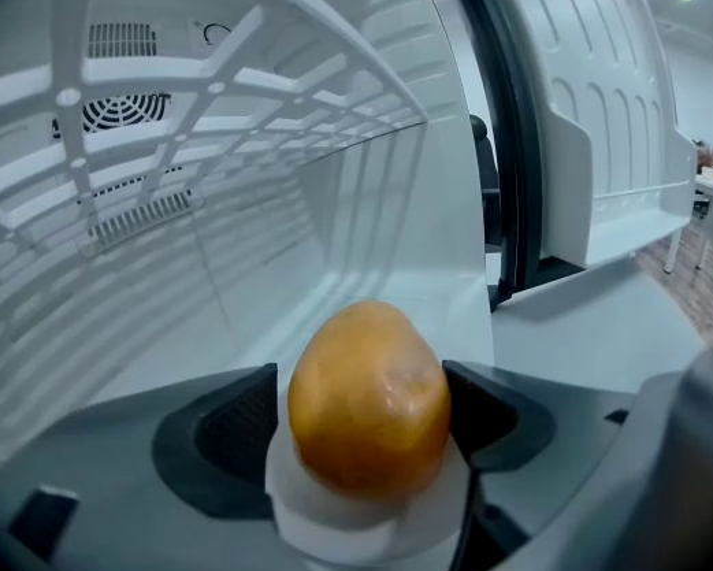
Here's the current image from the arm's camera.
Prompt: Any idea how far pixel (509, 285) is from pixel (329, 345), in meters?
Response: Just about 0.220 metres.

Prompt: Please compare pixel (478, 214) and pixel (329, 345) and say which is nearer to the camera.
Response: I'd say pixel (329, 345).

Prompt: Which is closer to the camera if you compare pixel (537, 299) and pixel (197, 408)?
Response: pixel (197, 408)

Prompt: Is pixel (333, 210) in excess of 0.1 metres from the lens? Write 1 for yes and 0 for no.
Response: 1

